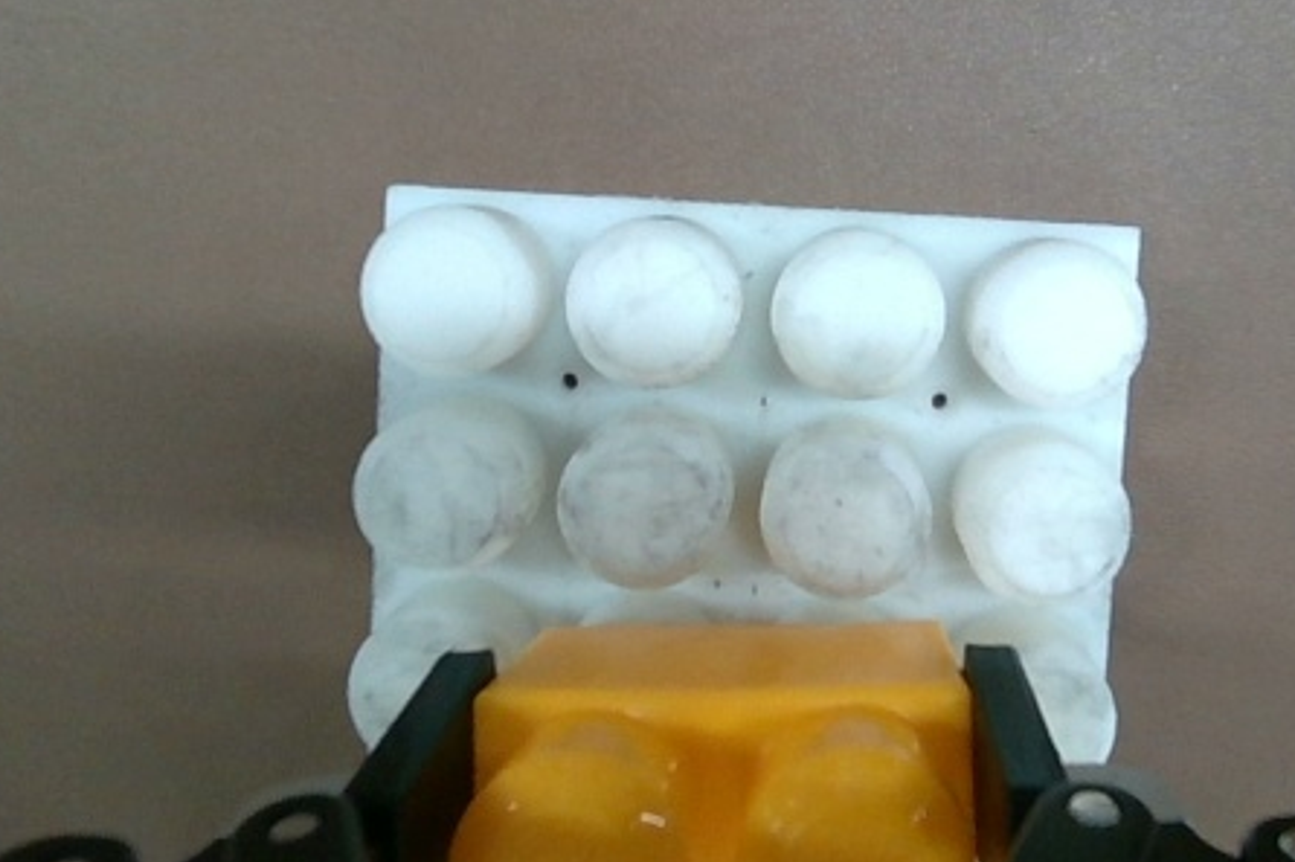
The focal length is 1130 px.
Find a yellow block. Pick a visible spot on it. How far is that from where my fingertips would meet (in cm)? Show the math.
Where the fingertips would meet: at (731, 696), depth ≈ 16.4 cm
Yellow block: at (692, 787), depth ≈ 13.7 cm
Forward = object depth - fingertip depth = 13.7 - 16.4 = -2.7 cm
Right of the fingertips ≈ -0.3 cm
Down from the fingertips ≈ 0.1 cm
Straight-line distance = √(forward² + right² + down²) = √((-2.7)² + (-0.3)² + 0.1²) = 2.7 cm
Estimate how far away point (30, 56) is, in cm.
19.0
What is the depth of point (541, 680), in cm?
14.4
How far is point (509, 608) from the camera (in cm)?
18.4
